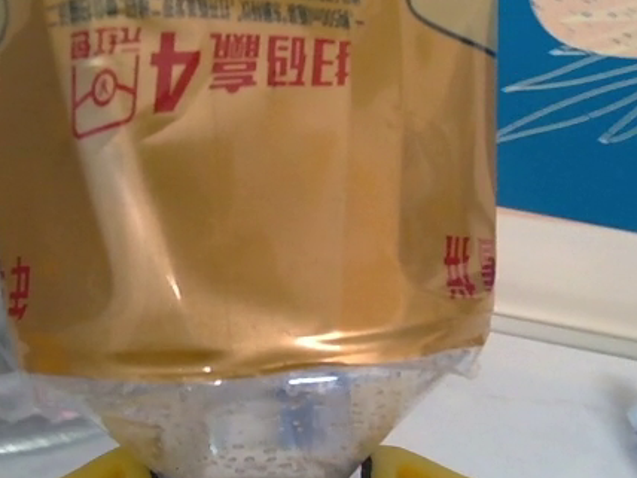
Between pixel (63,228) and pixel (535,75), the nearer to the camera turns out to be pixel (63,228).
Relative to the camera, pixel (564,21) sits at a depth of 38.4 cm.
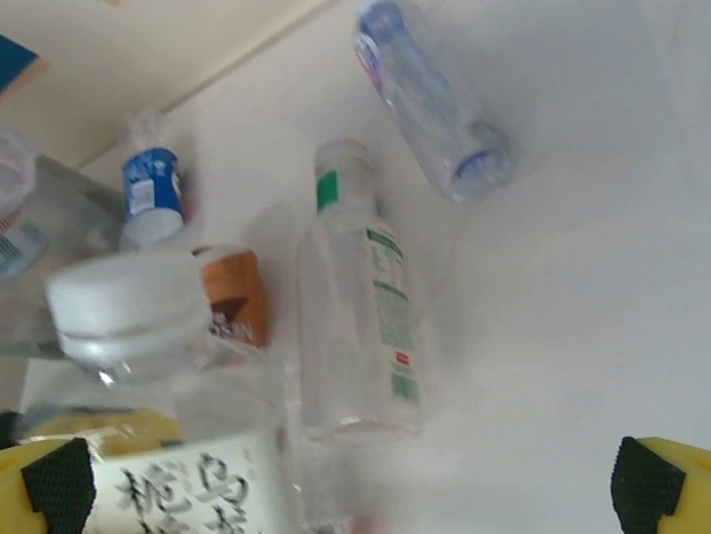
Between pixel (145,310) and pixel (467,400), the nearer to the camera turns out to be pixel (145,310).
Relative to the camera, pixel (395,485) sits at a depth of 32.4 cm.
